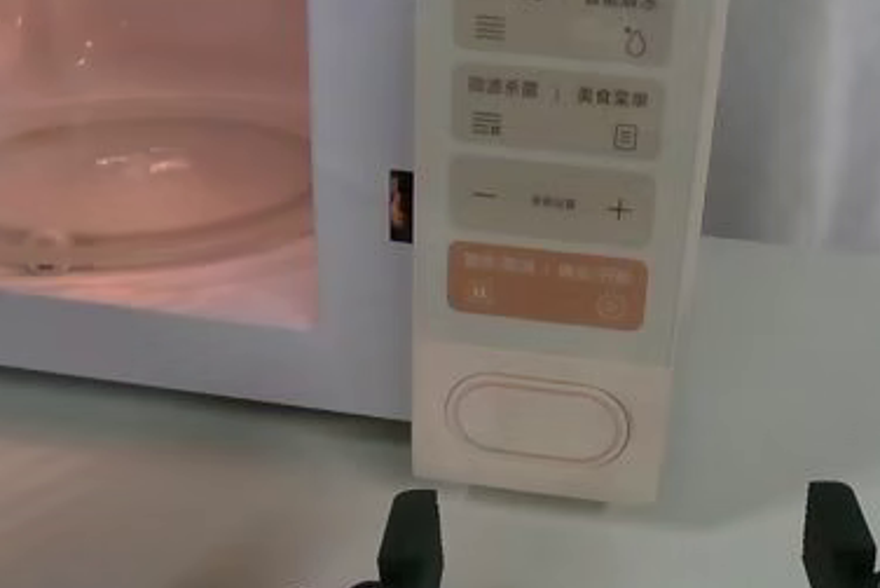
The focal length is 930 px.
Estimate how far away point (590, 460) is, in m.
0.291
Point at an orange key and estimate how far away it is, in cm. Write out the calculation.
Pixel: (546, 289)
Endpoints: (448, 275), (643, 296)
Size in pixels = sqrt((643 - 448)^2 + (296 - 275)^2) = 196 px
True size ≈ 5.8 cm
Depth = focal length * true size / size in pixels = 930 * 5.8 / 196 = 27.5 cm
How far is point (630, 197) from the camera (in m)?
0.258
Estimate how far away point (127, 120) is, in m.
0.511
